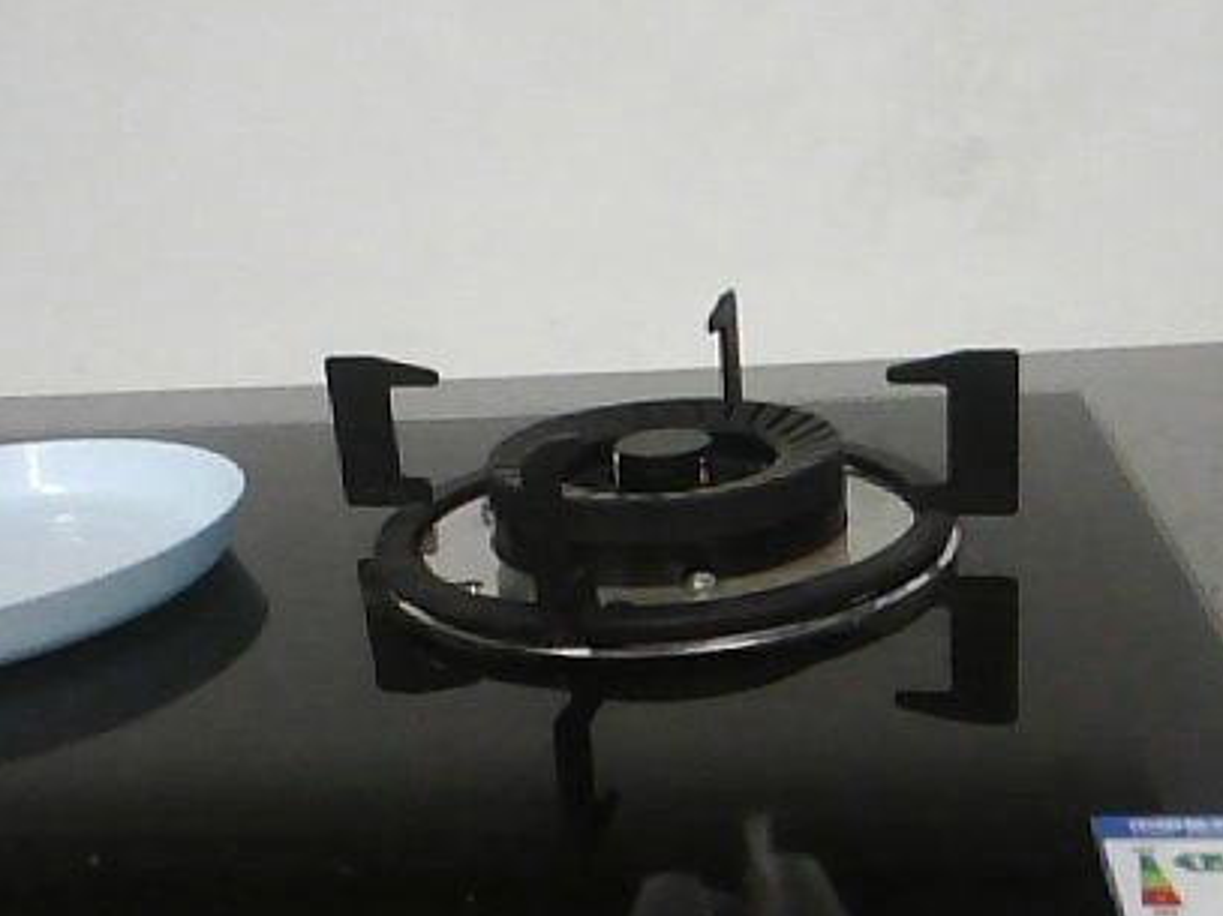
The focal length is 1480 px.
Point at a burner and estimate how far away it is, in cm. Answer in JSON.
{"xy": [689, 524], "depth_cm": 40.5}
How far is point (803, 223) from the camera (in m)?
0.699
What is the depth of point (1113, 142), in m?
0.677
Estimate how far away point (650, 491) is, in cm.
43.6
